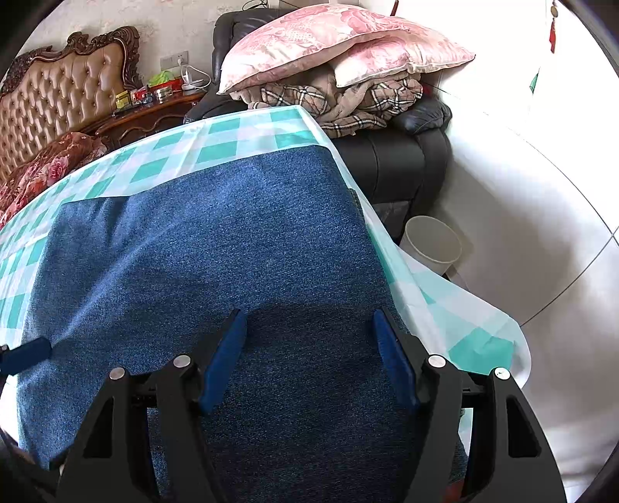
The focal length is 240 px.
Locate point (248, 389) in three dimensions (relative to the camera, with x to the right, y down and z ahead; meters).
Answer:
(-0.028, 0.059, 0.091)

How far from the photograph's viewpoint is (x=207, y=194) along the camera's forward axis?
0.151 meters

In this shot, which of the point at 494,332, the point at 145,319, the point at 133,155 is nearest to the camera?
the point at 145,319

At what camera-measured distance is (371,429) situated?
8.1 cm

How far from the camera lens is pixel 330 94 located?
0.579 meters

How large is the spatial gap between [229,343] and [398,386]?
0.223 ft

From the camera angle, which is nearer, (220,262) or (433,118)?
(220,262)

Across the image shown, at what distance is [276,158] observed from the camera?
0.154 metres

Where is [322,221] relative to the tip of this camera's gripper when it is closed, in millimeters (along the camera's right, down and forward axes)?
(5, -56, 2)

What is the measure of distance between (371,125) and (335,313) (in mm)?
702

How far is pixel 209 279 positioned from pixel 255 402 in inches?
2.76

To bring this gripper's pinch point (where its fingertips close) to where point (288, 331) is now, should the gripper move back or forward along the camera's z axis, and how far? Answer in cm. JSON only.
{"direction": "back", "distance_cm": 2.2}

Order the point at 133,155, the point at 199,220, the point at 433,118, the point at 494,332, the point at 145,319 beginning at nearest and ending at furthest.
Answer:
the point at 145,319
the point at 199,220
the point at 494,332
the point at 133,155
the point at 433,118

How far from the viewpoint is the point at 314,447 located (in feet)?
0.250

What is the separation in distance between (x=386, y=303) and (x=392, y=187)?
0.688 meters

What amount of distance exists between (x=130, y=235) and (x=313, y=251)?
14.2 cm

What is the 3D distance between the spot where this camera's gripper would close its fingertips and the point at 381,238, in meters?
0.094

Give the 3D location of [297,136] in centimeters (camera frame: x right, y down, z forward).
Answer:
(-2.0, -17.3, 31.4)

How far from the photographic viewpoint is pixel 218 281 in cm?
12.3

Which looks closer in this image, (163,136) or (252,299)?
(252,299)

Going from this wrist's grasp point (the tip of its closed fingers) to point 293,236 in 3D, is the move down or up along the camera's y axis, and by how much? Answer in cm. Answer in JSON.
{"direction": "up", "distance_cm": 4.8}

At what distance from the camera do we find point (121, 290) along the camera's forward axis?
0.118 metres

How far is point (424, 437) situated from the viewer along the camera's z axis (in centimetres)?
4.1

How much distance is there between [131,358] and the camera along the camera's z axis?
0.315ft

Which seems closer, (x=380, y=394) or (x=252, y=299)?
(x=380, y=394)

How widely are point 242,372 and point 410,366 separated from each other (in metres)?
0.071

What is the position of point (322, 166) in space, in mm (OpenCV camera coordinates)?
(7, -59, 150)
